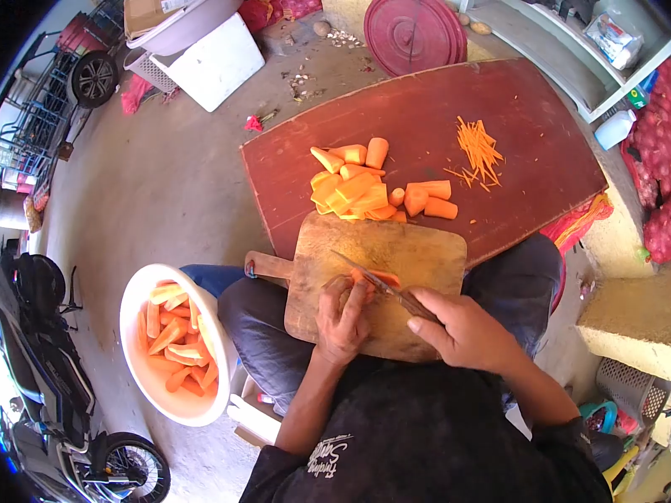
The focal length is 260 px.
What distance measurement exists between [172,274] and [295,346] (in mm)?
289

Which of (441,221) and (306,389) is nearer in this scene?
(306,389)

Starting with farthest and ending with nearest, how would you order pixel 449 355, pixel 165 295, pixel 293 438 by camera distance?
pixel 165 295, pixel 293 438, pixel 449 355

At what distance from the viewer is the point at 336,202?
428mm

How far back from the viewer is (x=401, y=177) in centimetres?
45.9

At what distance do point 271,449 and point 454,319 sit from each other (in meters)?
0.37

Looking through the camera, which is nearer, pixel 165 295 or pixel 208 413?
pixel 208 413

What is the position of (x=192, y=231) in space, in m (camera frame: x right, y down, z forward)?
(-0.627, -0.092, 0.994)

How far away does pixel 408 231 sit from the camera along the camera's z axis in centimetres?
41.9

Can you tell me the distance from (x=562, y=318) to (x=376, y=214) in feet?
3.21

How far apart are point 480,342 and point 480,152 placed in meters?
0.38

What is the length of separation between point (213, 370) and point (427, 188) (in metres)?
0.57

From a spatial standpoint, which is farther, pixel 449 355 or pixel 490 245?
pixel 490 245

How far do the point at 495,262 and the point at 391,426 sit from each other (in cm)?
41.6

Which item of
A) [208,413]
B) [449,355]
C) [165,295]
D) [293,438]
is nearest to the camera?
[449,355]

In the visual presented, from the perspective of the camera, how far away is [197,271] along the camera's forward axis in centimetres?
65.9

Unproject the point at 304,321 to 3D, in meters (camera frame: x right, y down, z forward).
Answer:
(-0.055, 0.121, 0.435)

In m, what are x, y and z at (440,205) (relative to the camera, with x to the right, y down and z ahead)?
(0.184, -0.083, 0.423)

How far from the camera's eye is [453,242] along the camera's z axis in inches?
15.90

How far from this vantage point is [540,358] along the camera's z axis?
2.339ft

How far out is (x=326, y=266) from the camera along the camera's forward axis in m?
0.44

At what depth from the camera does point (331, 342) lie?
343 mm

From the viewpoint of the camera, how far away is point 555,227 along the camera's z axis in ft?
1.63
